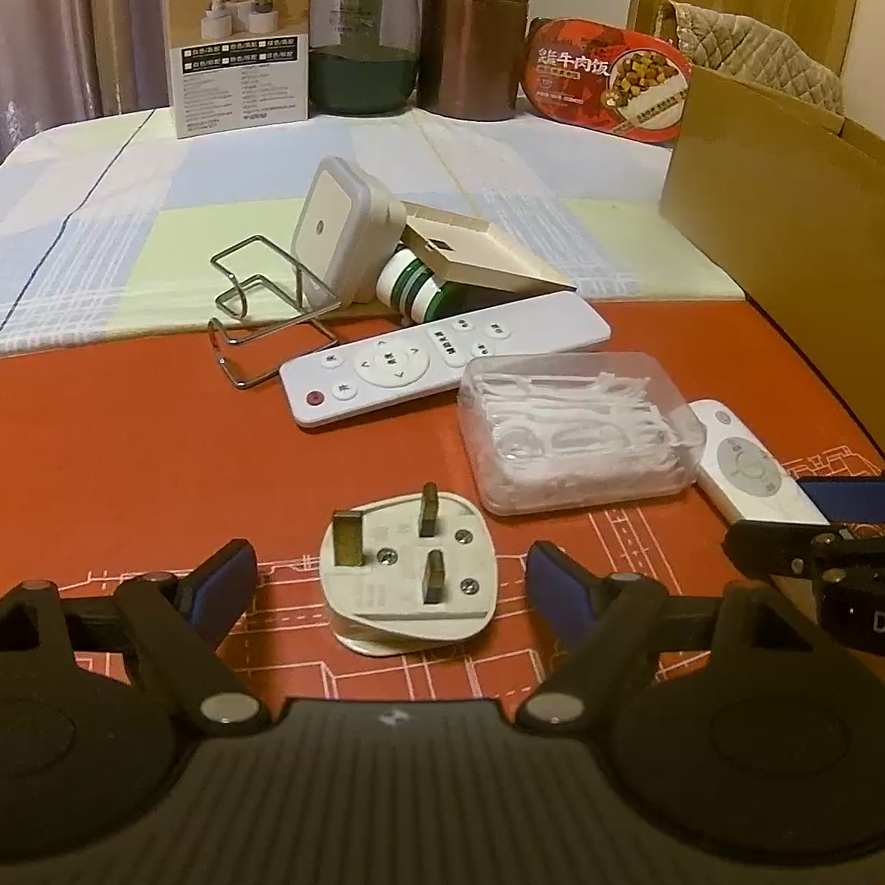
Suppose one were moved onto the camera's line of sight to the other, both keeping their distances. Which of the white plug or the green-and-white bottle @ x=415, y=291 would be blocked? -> The green-and-white bottle.
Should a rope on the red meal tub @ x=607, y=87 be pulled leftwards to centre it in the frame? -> Yes.
